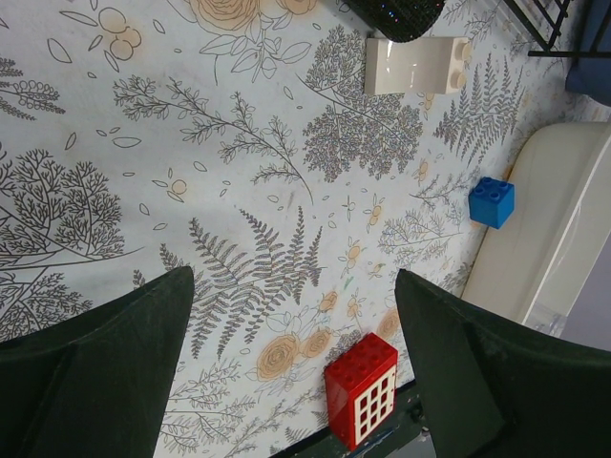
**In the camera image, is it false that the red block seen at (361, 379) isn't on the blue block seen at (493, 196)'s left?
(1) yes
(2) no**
1

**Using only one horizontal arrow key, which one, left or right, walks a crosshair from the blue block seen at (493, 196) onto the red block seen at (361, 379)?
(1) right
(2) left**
2

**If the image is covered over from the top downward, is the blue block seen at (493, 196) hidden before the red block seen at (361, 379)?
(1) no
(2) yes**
2

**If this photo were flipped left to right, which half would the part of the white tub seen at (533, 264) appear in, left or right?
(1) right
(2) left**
2

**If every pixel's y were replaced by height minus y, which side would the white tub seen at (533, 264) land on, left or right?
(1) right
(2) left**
1

